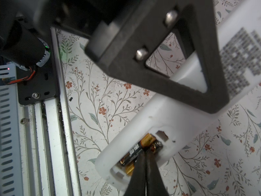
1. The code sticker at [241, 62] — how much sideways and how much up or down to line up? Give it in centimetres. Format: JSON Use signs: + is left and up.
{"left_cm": -6.5, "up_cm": 7.3}
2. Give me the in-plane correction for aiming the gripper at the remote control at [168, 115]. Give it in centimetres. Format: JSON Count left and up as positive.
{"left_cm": -1.8, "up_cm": 3.7}
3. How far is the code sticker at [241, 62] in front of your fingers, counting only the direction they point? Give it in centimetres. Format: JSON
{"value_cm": 1.2}
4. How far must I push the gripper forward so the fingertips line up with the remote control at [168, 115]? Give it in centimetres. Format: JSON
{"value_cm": 0.7}
